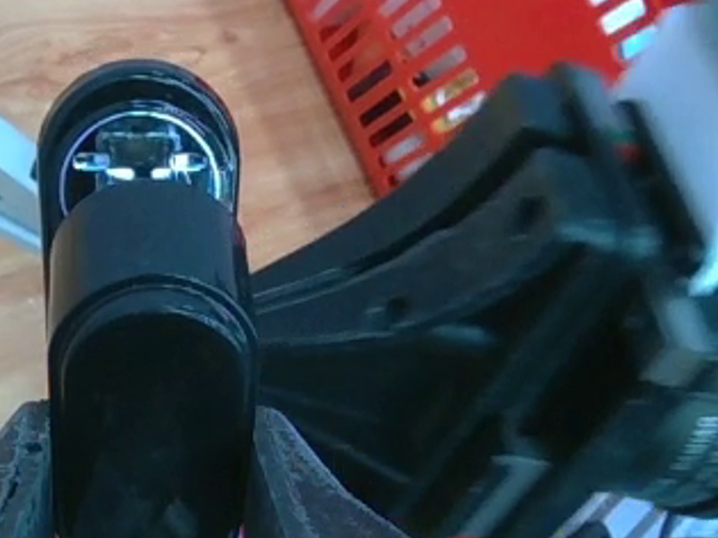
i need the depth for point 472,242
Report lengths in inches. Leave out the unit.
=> 7.6
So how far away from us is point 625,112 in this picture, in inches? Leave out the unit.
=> 8.3
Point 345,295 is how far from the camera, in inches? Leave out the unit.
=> 8.1
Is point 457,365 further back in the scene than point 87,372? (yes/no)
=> yes
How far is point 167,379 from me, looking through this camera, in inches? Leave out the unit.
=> 4.8
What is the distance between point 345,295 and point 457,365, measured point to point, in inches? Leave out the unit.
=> 1.0
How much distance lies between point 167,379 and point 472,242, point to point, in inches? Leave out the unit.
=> 3.4
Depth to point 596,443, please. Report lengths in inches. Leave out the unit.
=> 7.7
